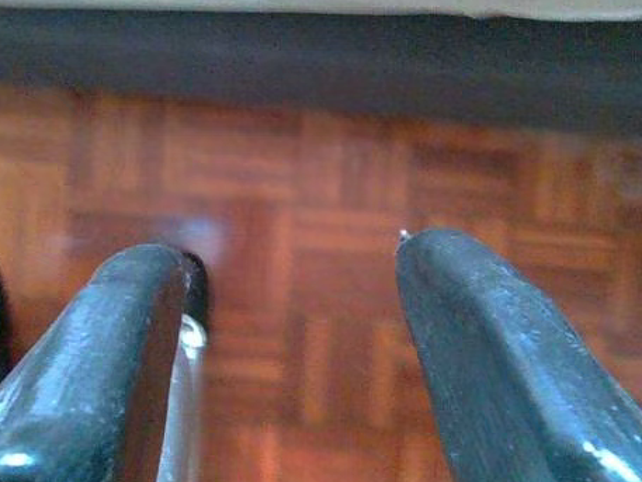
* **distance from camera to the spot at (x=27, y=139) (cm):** 61.6
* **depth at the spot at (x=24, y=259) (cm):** 63.2
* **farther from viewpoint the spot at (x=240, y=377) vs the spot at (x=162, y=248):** spot at (x=240, y=377)
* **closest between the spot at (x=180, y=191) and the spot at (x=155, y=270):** spot at (x=155, y=270)
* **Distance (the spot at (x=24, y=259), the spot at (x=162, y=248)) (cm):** 62.8
